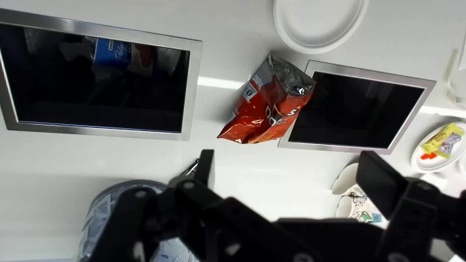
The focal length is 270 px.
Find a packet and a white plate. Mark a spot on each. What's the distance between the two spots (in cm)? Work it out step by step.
Packet: at (279, 88), depth ~ 39.3 cm
White plate: at (316, 23), depth ~ 42.2 cm
Difference across the image ~ 12.5 cm
Depth difference = 42.2 - 39.3 = 2.9 cm
Distance = sqrt(difference across the image**2 + depth difference**2) = sqrt(12.5**2 + 2.9**2) = 12.8 cm
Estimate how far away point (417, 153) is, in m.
0.621
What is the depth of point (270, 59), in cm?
42.8
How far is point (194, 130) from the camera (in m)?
0.497
